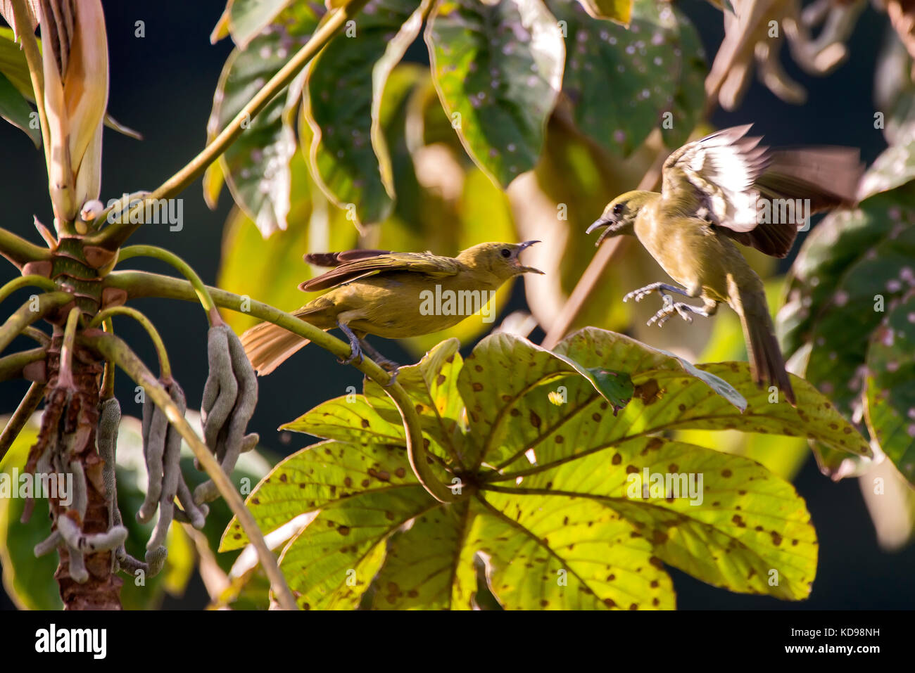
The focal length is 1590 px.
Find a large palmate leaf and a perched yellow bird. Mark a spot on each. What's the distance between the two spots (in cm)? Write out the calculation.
Large palmate leaf: at (545, 484), depth ≈ 93.0 cm
Perched yellow bird: at (390, 298), depth ≈ 98.7 cm
Difference across the image ≈ 14.4 cm
Depth difference = 98.7 − 93.0 = 5.7 cm
Straight-line distance = √(difference across the image² + depth difference²) = √(14.4² + 5.7²) = 15.5 cm
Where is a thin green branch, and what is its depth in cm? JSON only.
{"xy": [317, 337], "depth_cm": 75.9}
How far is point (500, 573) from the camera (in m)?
0.948
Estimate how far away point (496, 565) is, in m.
0.950
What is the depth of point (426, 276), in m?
1.019
